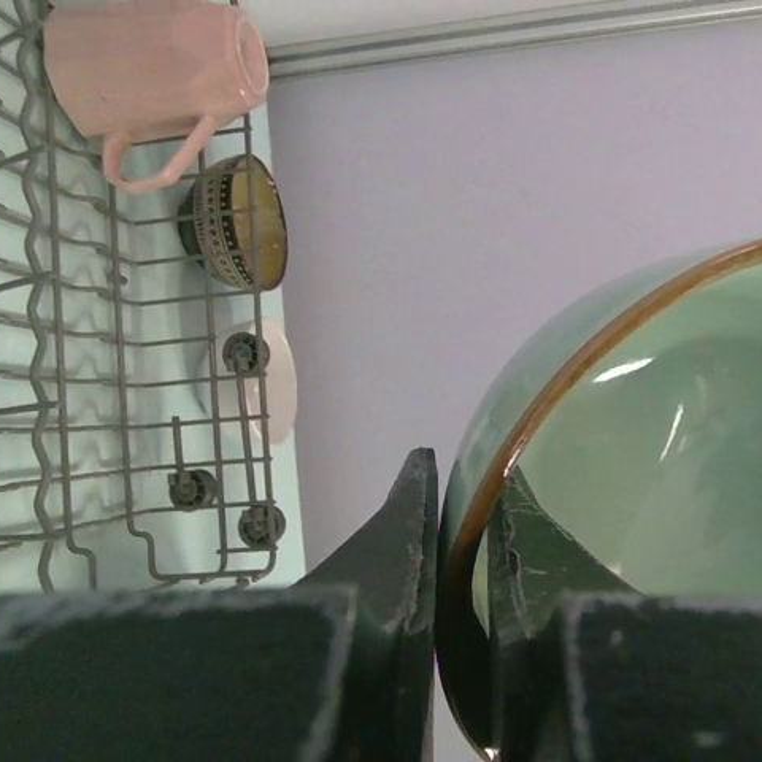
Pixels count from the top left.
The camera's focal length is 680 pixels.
Looking at this photo directly, which side of the picture is the pink mug at column 154, row 62 on, right or left?
Left
Which way, right or left, should you tell someone standing behind the camera and facing the same way to turn so the pale green bowl at column 729, row 416 is straight ahead?
Right
Is the gripper's right side, from the camera's view, the side facing the pink mug at column 154, row 62?
No
